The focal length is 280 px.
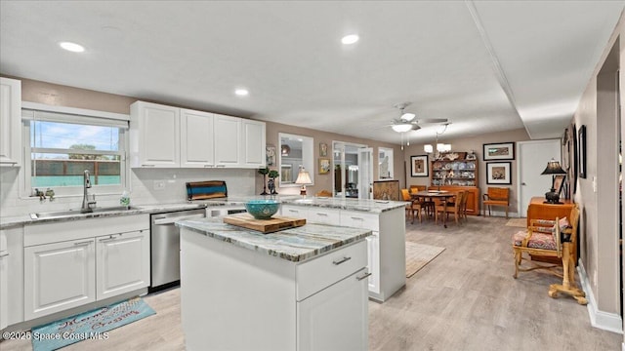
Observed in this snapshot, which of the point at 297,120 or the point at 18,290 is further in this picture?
the point at 297,120

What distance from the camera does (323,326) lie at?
1.37 m

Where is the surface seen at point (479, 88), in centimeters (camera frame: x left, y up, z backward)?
(-206, 108, -351)

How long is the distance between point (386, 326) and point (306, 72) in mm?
2460

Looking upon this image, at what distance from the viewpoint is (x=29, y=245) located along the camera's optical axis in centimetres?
238

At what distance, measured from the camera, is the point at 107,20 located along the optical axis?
74.4 inches

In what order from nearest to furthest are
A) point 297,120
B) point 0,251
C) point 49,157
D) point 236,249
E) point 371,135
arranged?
1. point 236,249
2. point 0,251
3. point 49,157
4. point 297,120
5. point 371,135

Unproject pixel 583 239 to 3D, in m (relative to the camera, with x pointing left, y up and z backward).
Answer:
(-3.05, -0.72, -3.21)

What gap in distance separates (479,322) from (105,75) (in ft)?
13.7

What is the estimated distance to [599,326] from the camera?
7.49 ft

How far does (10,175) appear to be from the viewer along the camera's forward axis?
110 inches

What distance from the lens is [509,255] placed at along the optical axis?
4180 mm

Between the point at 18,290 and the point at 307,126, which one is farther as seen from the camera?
the point at 307,126

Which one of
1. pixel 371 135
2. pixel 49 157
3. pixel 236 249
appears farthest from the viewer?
pixel 371 135

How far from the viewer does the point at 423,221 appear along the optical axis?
7.02 m

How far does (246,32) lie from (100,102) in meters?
2.40

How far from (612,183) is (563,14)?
1.49 m

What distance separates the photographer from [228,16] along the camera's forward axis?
1856 mm

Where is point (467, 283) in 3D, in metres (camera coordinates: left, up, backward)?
(-1.75, -1.22, -3.21)

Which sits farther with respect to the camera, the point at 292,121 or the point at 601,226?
the point at 292,121

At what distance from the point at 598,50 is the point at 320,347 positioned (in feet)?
9.12

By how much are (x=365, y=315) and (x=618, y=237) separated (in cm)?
215

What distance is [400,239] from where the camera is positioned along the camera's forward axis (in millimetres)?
3109
